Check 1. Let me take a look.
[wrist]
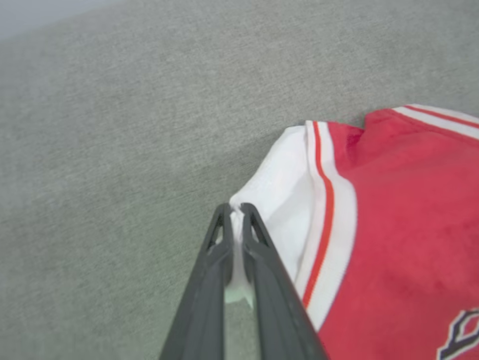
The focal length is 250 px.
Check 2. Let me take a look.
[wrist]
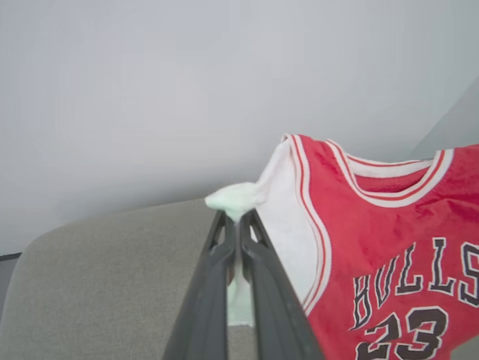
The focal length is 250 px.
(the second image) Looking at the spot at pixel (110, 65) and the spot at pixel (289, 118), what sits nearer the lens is the spot at pixel (110, 65).
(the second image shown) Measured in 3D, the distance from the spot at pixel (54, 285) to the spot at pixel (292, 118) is 496 mm.
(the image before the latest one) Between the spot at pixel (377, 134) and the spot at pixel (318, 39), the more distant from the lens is the spot at pixel (318, 39).
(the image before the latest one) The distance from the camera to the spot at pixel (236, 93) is 188 mm.
